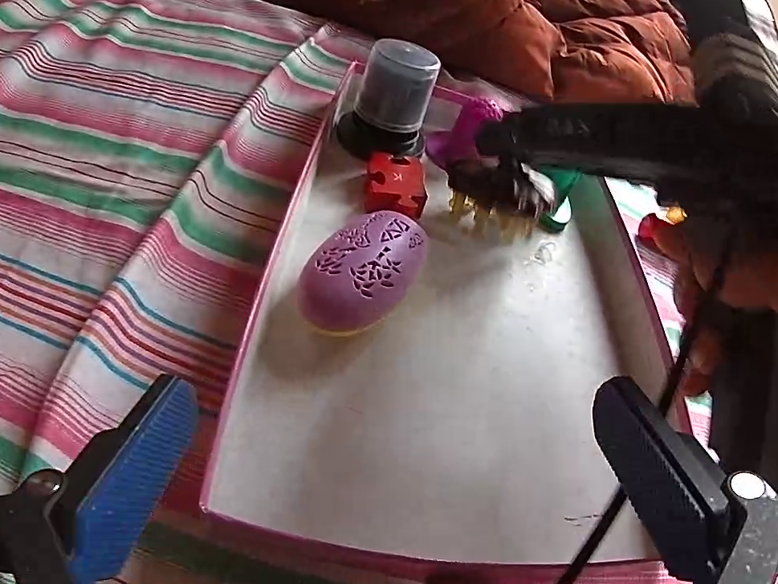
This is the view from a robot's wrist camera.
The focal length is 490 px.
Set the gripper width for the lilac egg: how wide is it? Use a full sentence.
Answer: The lilac egg measures 4.0 centimeters across.
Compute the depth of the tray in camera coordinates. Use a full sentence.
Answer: The depth at the tray is 18.3 centimeters.
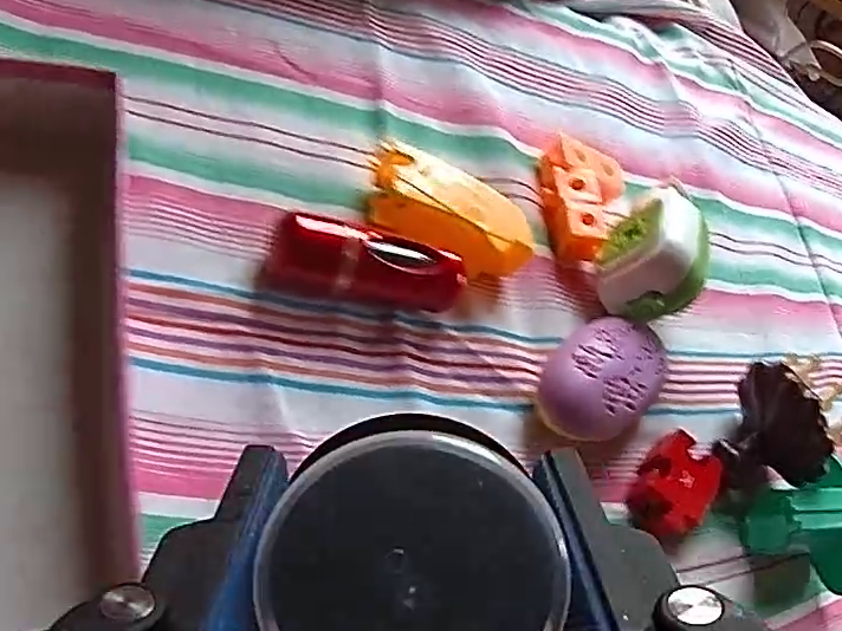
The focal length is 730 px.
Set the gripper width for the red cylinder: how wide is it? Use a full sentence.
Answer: The red cylinder measures 2.5 centimeters across.
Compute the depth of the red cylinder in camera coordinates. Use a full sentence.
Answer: The depth at the red cylinder is 23.9 centimeters.
